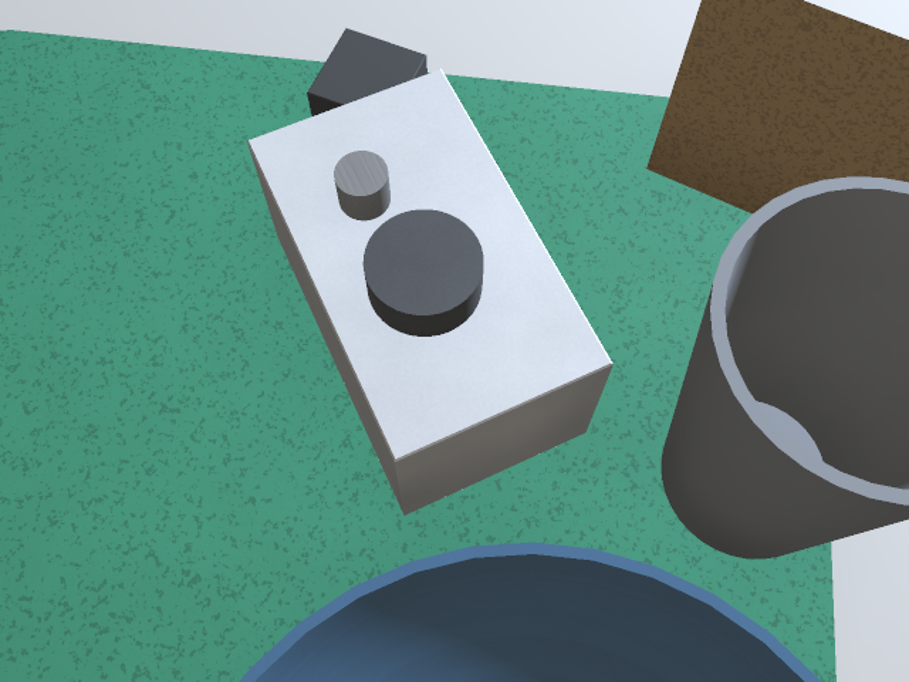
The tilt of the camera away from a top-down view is 24 deg.
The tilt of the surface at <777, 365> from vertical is 6 deg.
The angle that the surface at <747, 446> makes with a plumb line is 6 deg.
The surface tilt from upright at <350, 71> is 90 deg.
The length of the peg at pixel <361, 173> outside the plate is 1.2 centimeters.
